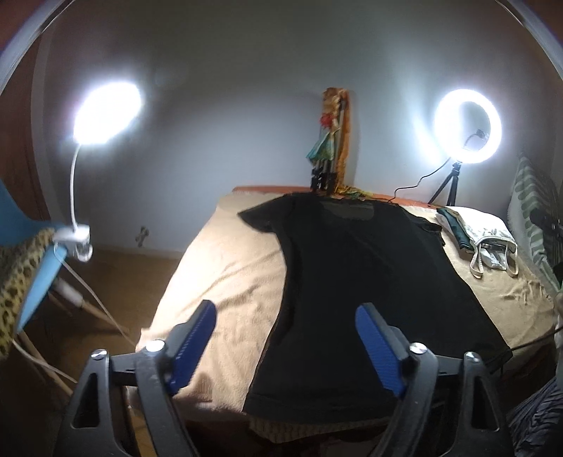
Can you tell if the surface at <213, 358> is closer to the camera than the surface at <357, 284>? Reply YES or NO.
YES

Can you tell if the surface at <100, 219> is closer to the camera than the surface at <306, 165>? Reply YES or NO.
NO

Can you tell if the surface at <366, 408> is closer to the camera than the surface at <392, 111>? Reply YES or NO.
YES

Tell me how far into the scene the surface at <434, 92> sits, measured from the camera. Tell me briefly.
44.0 cm from the camera.

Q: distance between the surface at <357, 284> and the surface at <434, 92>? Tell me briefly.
Approximately 67.1 cm.

